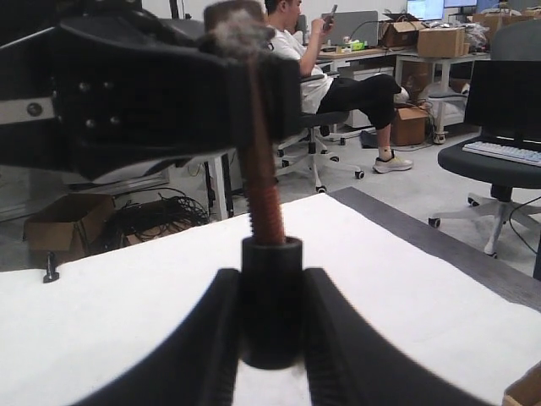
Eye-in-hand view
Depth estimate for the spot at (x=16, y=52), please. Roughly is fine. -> 14 cm
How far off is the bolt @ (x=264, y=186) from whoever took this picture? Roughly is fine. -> 11 cm
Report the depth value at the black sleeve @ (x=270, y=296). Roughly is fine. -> 11 cm
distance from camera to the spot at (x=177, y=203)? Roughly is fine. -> 219 cm
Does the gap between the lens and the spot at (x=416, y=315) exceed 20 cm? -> Yep
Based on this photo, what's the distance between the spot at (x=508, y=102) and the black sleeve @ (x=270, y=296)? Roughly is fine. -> 216 cm
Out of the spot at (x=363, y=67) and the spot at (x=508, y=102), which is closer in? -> The spot at (x=508, y=102)
